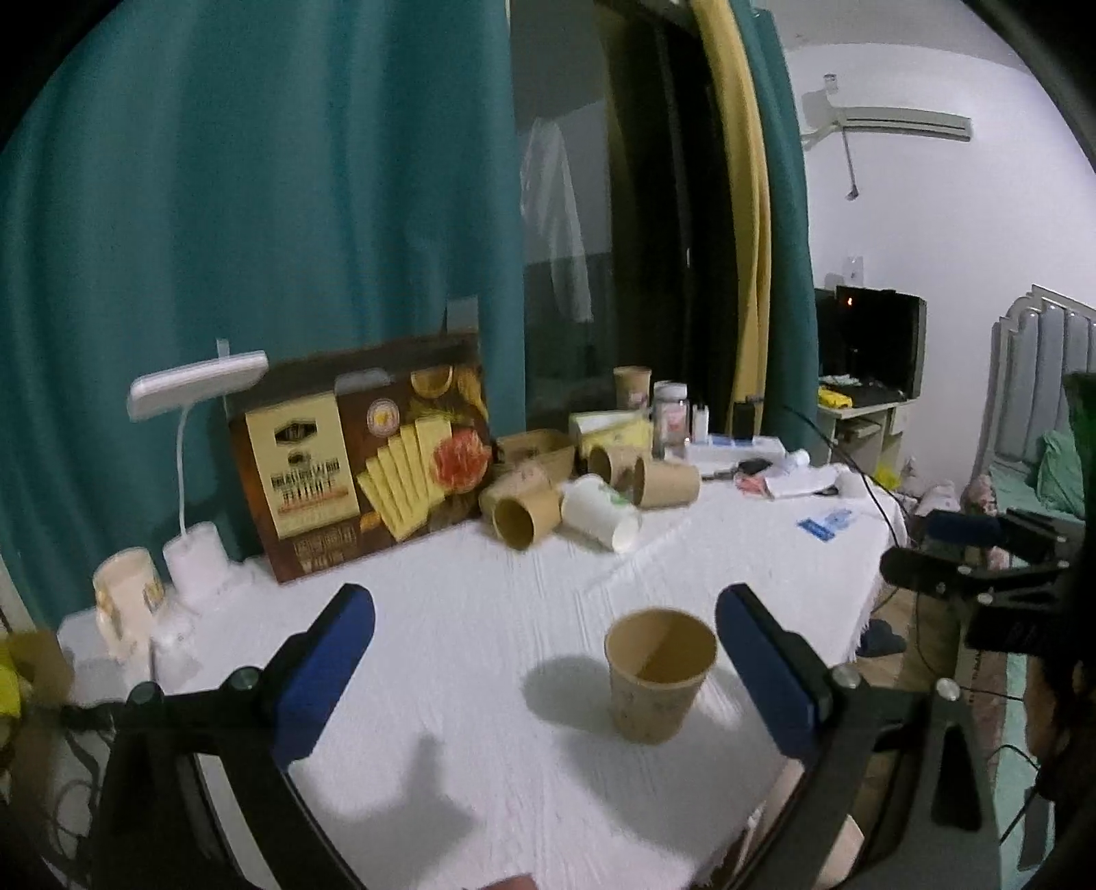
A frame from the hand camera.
[request] Which is nearer to bumping into the top border of the picture: the brown paper cup near (659, 653) or the white cup near (595, 508)?
[reply] the white cup
[request] If a report wrongly lists one of the cracker box near (363, 452) or the white cup near (595, 508) as the larger, which one does it list?
[reply] the white cup
[request] Would shoving the cracker box near (363, 452) leftward bring it closer to the middle of the picture?
[reply] no
[request] Would a photo of the cracker box near (363, 452) taken from the same distance as one of the white cup near (595, 508) show it larger?
[reply] yes
[request] In a list sorted by increasing x-coordinate, would an object exactly at the image centre come before or after the cracker box near (363, 452)?
[reply] after
